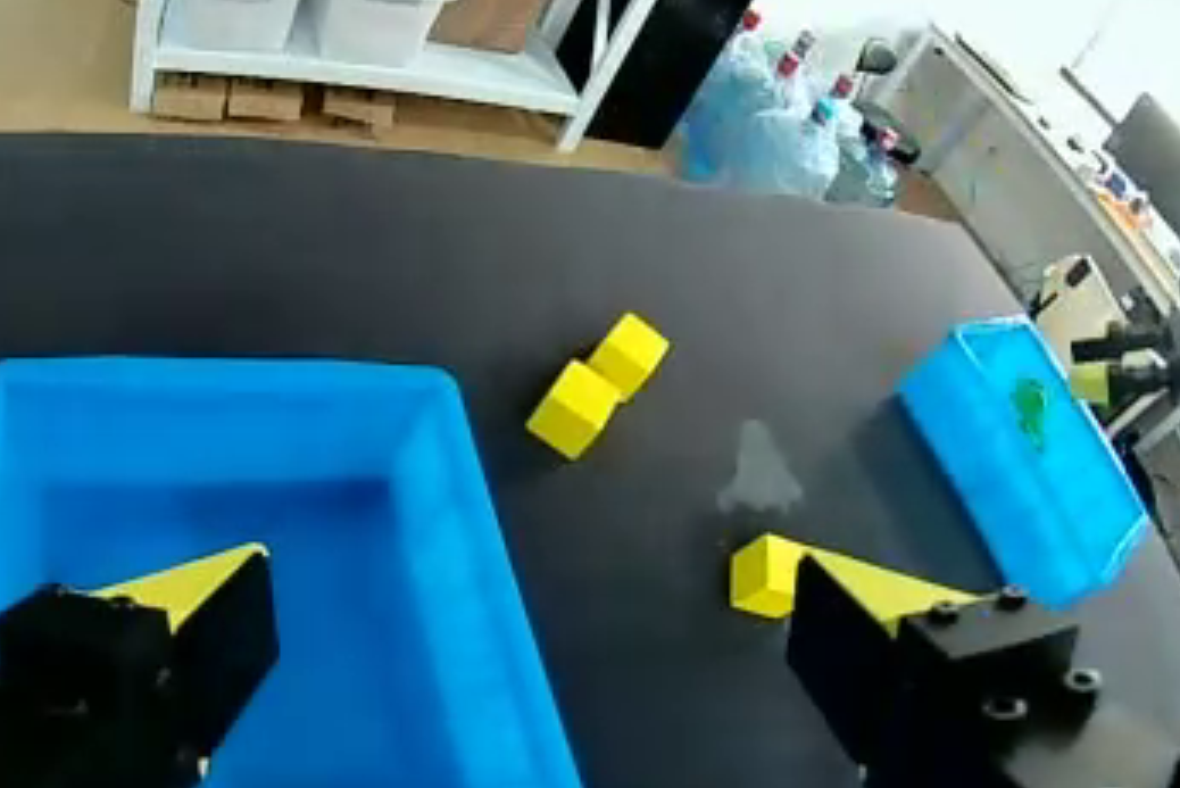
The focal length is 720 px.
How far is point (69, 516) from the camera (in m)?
0.225
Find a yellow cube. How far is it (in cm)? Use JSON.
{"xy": [578, 404], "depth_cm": 33.5}
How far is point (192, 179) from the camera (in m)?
0.367
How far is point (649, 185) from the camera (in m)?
0.550
